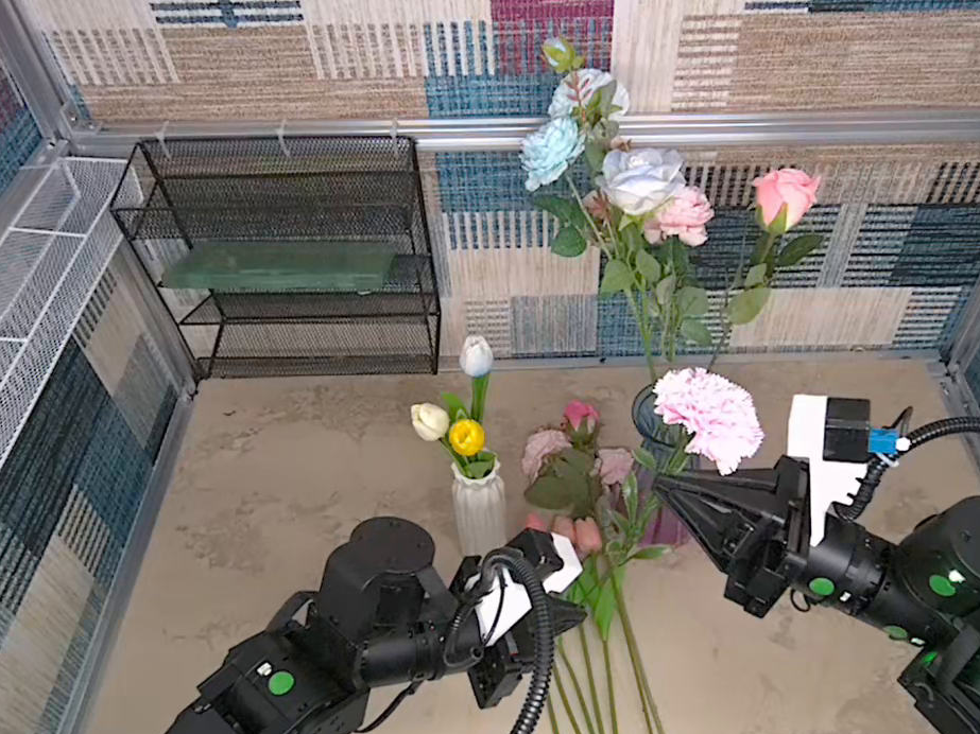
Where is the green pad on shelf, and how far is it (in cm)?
(204, 265), 100.1 cm
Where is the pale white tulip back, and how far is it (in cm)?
(477, 360), 81.4 cm
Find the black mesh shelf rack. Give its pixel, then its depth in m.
(312, 255), 1.087 m
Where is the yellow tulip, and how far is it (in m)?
(467, 437), 0.737 m
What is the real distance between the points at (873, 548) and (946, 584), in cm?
6.6
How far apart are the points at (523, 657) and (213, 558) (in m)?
0.601
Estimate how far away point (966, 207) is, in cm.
107.9
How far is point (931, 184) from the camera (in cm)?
105.4
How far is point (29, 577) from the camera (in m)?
0.890
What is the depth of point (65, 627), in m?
0.951
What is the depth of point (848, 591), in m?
0.522
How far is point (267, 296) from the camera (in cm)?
116.2
